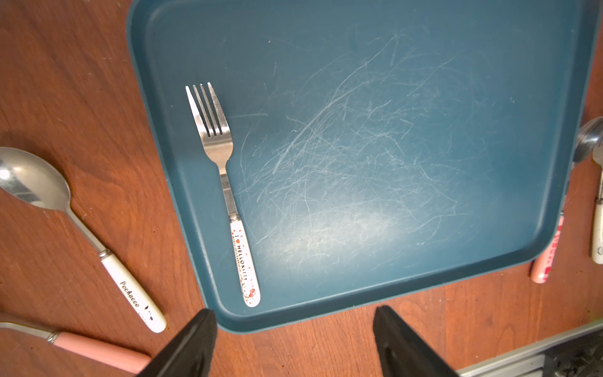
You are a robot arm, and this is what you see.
Distance from the claw tips to the Pochacco spoon near (81,228) is estimated at 19cm.
With respect to the fingers, the blue tray near (391,163) is located on the right.
The off-center distance of the fork near (229,198) from the gripper centerline is 6cm to the left.
